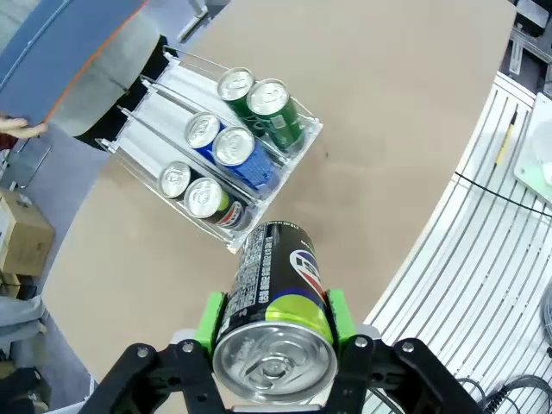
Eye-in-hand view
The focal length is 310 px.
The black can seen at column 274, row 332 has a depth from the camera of 0.104 m.
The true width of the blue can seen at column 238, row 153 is 0.048 m.
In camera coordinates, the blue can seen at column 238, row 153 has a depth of 0.360 m.
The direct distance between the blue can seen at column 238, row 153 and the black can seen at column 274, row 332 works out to 0.281 m.
